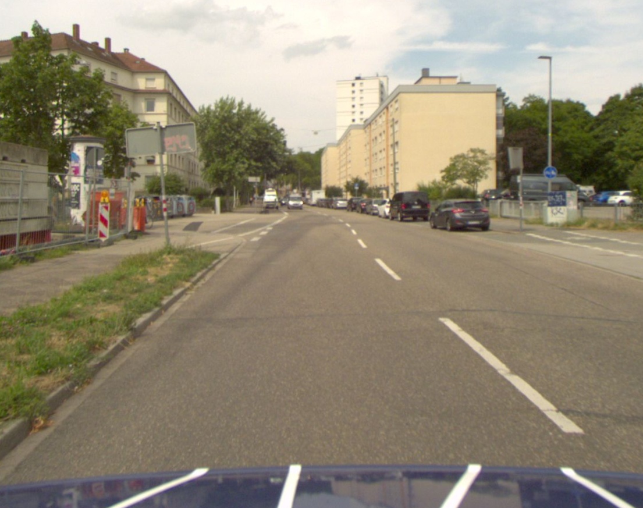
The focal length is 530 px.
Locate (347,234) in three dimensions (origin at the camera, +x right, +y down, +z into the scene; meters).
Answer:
(0.97, -0.84, 21.23)

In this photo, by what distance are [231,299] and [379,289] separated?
97.3 inches

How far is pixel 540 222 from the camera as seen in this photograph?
88.4ft

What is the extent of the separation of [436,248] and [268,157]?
3644cm

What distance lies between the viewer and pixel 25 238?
1595cm

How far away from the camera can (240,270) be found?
11.6 meters

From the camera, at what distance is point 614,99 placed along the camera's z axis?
7104 centimetres

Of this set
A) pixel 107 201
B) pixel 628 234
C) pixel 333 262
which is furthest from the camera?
pixel 628 234

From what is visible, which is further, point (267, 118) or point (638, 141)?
point (638, 141)

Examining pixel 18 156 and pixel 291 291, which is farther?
pixel 18 156

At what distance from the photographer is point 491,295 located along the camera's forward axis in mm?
8536

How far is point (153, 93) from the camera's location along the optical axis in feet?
195

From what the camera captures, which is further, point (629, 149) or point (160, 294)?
point (629, 149)

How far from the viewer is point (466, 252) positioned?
1488cm

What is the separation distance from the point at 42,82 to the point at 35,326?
19064 mm

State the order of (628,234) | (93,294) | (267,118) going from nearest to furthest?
(93,294), (628,234), (267,118)

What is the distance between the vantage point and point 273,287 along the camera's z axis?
9527 mm

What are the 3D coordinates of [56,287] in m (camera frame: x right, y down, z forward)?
(-4.63, 0.57, 9.09)

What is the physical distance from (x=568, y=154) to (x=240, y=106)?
4807 cm

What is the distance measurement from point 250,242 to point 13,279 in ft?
30.5

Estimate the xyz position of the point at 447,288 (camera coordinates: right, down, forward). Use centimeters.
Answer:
(206, 55, 902)

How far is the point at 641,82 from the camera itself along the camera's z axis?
6931 cm

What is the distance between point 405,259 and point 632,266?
15.7ft
